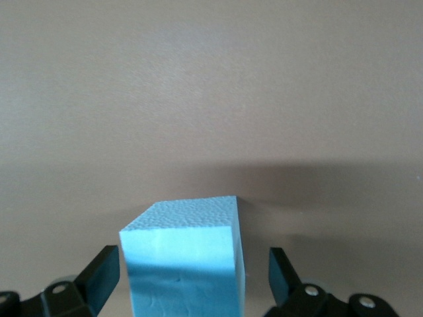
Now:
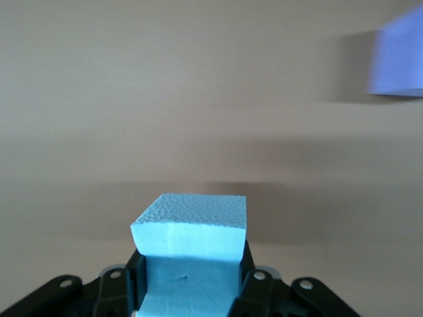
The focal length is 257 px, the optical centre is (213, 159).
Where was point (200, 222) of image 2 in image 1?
moved
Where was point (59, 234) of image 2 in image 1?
[275, 174]
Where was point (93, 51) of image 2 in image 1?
out of view
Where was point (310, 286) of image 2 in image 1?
on the gripper
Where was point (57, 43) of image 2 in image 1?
out of view
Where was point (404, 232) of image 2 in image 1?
out of view
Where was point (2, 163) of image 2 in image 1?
[192, 54]
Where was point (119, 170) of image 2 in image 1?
[401, 53]
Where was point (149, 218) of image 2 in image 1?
moved
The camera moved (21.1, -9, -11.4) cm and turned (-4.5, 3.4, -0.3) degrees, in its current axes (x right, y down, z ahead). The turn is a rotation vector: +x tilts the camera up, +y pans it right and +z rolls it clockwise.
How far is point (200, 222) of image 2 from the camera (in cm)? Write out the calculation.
Same point in image 1: it moved, so can't triangulate
Depth by eye ≈ 12.9 cm
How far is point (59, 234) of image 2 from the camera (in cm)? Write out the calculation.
Same point in image 1: (275, 174)
Lens distortion: small
With the camera's turn undone = (275, 174) rotated by (4.5, -3.4, 0.3) degrees = (259, 154)
Shift in x = 259 - 59 = 200 px
Pixels from centre = 259 - 213 = 46 px
Depth = (focal length × move right - pixels from centre × move ahead) / shift = (257 × 21.1 - 46 × (-11.4)) / 200 = (5422.7 - (-524.4)) / 200 = 5947.1 / 200 = 29.7 cm
